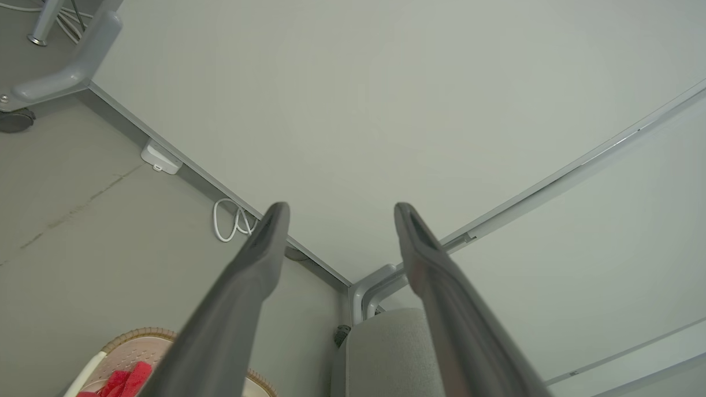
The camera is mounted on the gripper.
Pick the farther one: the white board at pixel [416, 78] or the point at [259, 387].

The white board at pixel [416, 78]

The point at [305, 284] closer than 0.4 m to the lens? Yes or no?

No

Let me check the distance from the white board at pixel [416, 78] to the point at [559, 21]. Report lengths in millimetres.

315 mm

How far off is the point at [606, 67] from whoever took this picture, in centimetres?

61.8 cm

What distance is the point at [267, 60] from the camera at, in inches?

23.7 in

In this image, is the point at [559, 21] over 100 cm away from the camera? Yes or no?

No

